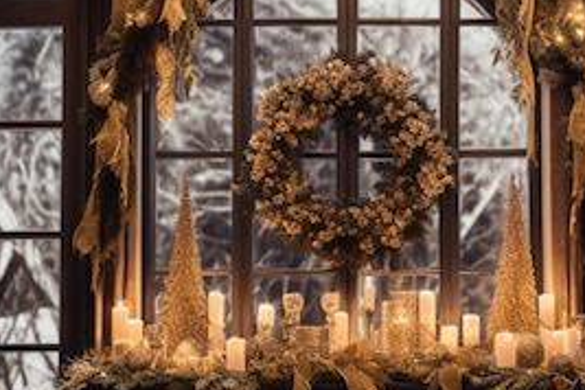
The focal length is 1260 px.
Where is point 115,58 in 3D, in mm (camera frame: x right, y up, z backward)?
(-763, 587, -5559)

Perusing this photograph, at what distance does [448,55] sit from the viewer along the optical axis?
577 cm

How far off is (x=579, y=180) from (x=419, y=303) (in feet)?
2.87

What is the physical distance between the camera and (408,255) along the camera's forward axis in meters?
5.71

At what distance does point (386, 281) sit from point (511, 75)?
1087 mm

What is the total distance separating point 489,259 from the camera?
5687 millimetres

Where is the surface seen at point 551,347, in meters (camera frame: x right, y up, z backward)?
(1.02, -0.60, -4.91)

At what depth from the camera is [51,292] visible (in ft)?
18.9

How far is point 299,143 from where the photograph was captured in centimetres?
552

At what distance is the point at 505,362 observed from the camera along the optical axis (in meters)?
4.87

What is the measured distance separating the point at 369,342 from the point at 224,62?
154 cm

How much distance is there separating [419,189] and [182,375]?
4.42 ft

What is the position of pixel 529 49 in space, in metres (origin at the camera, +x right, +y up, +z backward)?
(1.04, 0.64, -5.55)

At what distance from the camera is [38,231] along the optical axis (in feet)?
19.0

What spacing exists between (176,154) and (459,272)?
1388 mm

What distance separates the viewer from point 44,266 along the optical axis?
578 centimetres

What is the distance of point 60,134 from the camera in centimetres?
585

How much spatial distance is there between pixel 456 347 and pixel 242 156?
1352 millimetres
